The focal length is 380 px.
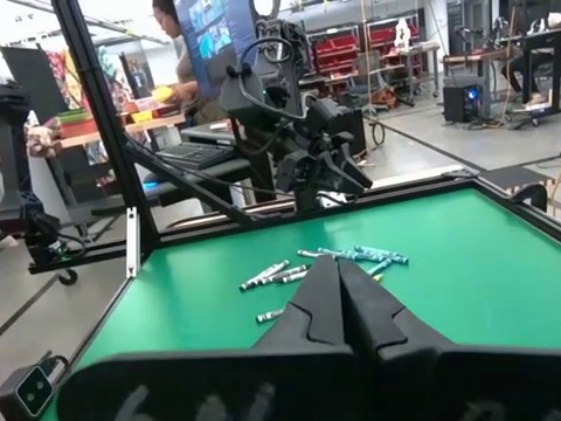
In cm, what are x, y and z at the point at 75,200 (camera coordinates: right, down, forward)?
(-186.8, -8.8, 358.9)

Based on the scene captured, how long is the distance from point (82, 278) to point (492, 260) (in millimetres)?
3418

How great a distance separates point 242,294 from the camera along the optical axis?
652 mm

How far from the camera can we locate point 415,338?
0.213 feet

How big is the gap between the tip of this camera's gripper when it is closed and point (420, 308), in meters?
0.455

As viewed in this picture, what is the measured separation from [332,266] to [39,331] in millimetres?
3122

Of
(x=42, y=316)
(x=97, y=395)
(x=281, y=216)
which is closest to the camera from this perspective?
(x=97, y=395)

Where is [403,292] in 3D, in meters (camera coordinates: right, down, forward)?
(0.183, 0.122, 0.555)

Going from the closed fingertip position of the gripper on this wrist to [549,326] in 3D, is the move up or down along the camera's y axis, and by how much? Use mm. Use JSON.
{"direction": "down", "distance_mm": 117}

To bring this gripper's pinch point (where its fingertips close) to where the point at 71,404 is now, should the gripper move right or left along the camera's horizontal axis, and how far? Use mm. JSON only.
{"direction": "left", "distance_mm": 37}

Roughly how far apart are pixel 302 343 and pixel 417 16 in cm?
644.7

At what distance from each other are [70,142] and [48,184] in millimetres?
964

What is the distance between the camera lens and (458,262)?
59.8 centimetres

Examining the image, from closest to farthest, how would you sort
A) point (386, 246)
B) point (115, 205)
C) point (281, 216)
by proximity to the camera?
point (386, 246), point (281, 216), point (115, 205)

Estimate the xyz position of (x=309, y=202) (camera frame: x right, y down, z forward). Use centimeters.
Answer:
(7.0, -1.8, 91.4)

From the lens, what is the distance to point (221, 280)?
71.6 centimetres

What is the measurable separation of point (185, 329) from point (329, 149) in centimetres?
35.0

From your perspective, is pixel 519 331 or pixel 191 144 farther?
pixel 191 144

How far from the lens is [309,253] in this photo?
735mm

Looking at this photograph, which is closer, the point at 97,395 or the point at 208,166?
the point at 97,395

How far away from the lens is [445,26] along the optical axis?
17.784 ft

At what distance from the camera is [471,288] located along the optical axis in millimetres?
529

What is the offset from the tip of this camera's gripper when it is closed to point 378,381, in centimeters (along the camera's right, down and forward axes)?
(0.1, 1.1, -4.1)

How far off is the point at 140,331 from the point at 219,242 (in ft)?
1.040

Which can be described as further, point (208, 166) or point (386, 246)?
point (208, 166)

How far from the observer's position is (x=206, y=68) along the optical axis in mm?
1743

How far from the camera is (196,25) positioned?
66.32 inches
